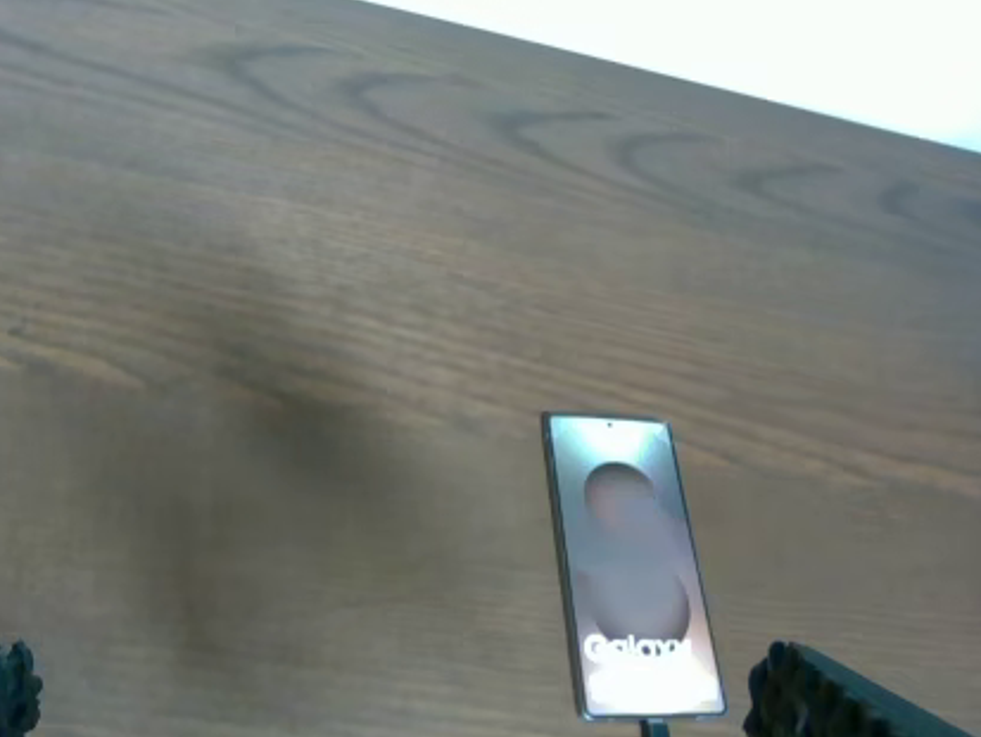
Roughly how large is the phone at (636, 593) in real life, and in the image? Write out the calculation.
Actual size ≈ 16.0 cm
Opposite edges: (613, 417), (653, 717)
Size in pixels = √((653 − 613)² + (717 − 417)²) = 303 px
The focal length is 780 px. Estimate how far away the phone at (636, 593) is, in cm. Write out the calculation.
Depth = focal length × actual size ÷ size in pixels = 780 × 16.0 ÷ 303 = 41.2 cm
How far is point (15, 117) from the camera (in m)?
0.45
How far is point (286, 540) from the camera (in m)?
0.37
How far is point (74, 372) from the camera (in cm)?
38.6
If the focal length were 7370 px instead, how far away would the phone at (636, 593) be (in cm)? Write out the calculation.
Depth = focal length × actual size ÷ size in pixels = 7370 × 16.0 ÷ 303 = 389.2 cm
